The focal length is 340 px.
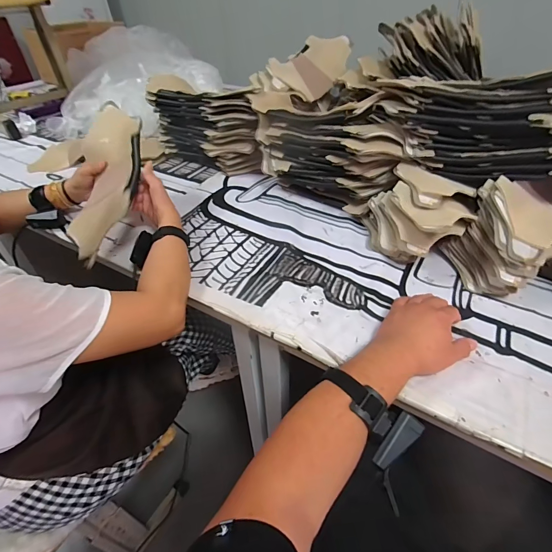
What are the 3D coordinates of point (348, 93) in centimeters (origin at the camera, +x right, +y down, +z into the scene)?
(20.5, -51.8, 96.0)

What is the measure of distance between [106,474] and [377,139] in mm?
789

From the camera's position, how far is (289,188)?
0.846 metres

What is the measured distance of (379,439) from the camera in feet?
1.251

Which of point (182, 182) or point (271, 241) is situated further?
point (182, 182)

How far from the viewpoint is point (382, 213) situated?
639mm

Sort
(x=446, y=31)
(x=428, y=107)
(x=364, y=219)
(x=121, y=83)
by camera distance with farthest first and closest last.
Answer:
(x=121, y=83) > (x=446, y=31) > (x=364, y=219) > (x=428, y=107)

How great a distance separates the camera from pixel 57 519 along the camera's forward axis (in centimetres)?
58.0

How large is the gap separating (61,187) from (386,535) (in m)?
0.864

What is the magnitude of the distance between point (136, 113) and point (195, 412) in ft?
3.524

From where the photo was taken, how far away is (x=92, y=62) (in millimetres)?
1474

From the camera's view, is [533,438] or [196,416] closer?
[533,438]

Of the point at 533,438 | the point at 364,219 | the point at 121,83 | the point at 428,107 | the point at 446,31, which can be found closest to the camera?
the point at 533,438

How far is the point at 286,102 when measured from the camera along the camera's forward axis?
809 mm

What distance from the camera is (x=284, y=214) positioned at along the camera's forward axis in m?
0.766

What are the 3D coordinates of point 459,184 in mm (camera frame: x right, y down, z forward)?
(337, -167, 622)

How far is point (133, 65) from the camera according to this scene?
4.036 feet

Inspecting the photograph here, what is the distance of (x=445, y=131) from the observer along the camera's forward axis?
591 millimetres

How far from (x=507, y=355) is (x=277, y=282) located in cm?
36.1

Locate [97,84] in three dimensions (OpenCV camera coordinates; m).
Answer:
(-0.619, -0.662, 1.172)

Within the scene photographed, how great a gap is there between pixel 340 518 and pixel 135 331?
1.231ft

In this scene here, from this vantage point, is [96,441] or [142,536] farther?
[142,536]

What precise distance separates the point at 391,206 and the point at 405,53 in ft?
1.633
